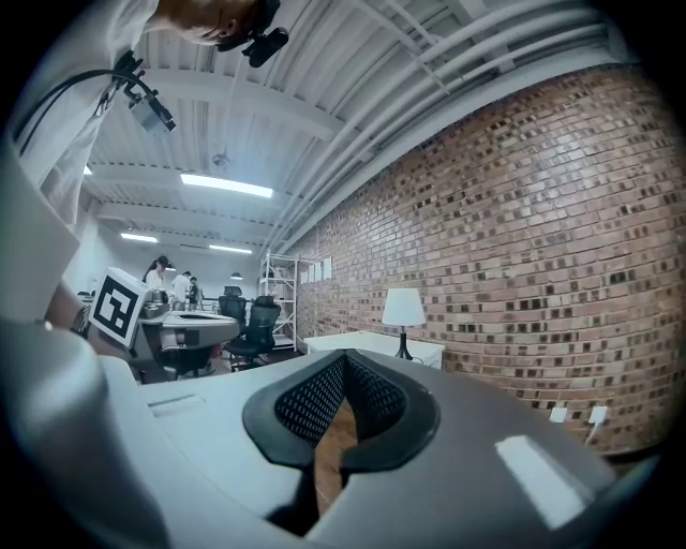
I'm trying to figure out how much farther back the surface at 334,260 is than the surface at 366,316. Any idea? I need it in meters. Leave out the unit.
0.59

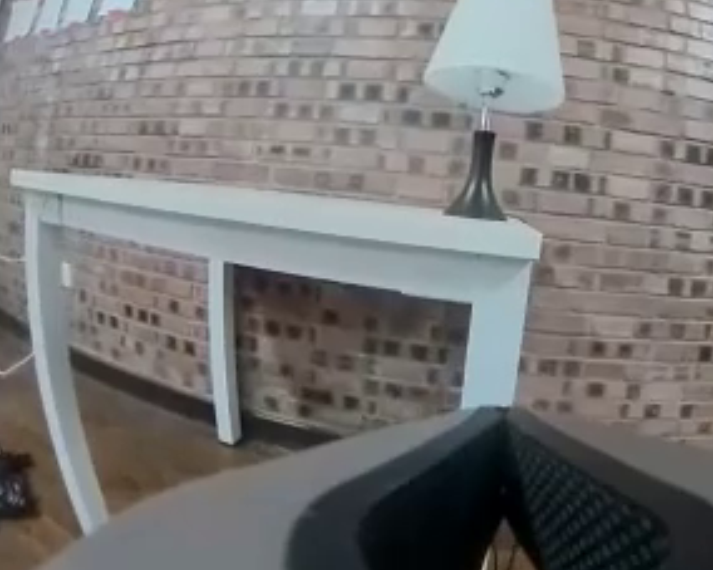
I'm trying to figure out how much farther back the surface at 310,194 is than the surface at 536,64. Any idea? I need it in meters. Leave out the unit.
0.65

